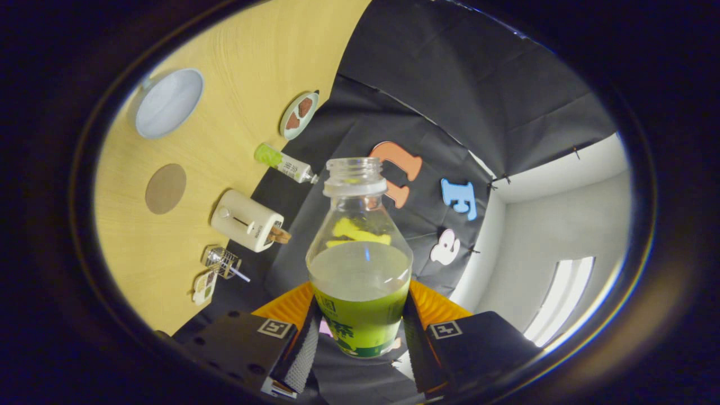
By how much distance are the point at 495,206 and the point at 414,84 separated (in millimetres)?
1601

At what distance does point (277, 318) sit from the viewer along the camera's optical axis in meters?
0.077

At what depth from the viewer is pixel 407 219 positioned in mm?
901

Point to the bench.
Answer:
[235,73]

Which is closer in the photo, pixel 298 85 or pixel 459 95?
pixel 298 85

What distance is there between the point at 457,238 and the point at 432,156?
1.993ft

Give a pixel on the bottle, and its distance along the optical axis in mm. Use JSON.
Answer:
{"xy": [360, 264], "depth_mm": 92}

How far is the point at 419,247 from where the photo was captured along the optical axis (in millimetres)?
919

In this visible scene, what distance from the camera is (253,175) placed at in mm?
571

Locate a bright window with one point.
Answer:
(562, 297)

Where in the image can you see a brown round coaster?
[165, 188]

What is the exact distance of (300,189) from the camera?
27.89 inches

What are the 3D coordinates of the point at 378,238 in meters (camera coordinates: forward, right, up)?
(0.098, 0.008, -0.020)

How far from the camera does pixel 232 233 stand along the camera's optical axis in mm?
393

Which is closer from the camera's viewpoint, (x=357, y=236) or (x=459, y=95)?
(x=357, y=236)

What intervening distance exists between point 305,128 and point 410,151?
0.557m

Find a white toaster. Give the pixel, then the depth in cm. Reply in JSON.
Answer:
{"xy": [247, 220], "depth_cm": 41.2}

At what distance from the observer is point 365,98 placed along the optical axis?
825 millimetres

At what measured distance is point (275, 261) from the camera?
65.1 cm

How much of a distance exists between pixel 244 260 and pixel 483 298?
2.169 meters

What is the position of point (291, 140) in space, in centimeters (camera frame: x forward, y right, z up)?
(69.9, -32.4, 32.8)

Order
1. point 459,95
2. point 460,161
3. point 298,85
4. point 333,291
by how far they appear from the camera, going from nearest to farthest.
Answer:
point 333,291 → point 298,85 → point 459,95 → point 460,161

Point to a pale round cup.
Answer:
(169, 103)
